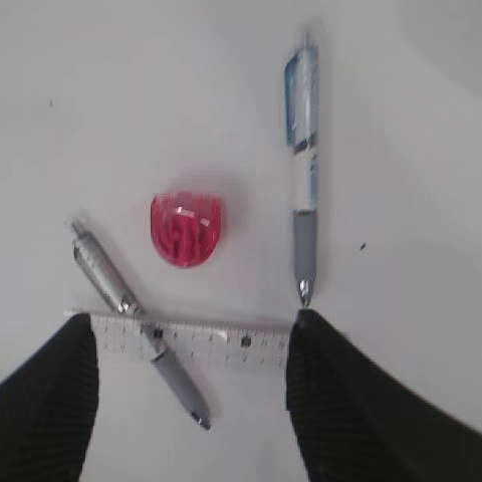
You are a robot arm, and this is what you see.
Input: From the camera's view, can you rule out the blue-grey pen seen at <302, 185> being to the right of the grey pen seen at <134, 316>?
Output: no
Input: In this frame rotated by 180 degrees, is the blue-grey pen seen at <302, 185> to the right or left of the grey pen seen at <134, 316>?
Output: left
